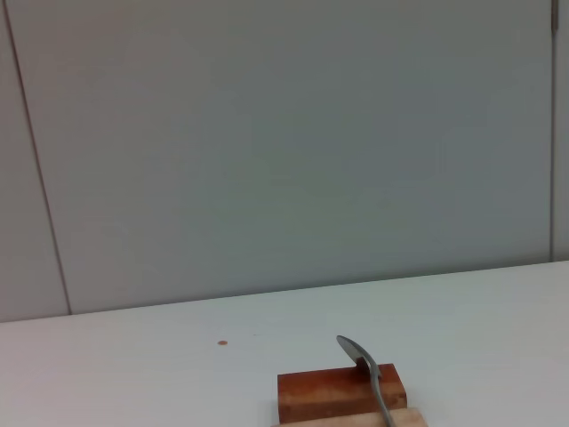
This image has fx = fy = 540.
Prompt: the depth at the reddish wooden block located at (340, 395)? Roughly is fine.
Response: 0.25m

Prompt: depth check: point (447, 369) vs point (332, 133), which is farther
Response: Point (332, 133)

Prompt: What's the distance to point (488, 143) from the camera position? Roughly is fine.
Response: 0.42m

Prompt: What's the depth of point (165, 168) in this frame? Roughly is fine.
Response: 0.42m

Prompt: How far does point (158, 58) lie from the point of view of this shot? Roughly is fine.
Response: 0.40m

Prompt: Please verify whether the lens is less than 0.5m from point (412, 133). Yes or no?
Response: Yes

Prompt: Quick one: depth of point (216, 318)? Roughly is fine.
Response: 0.41m

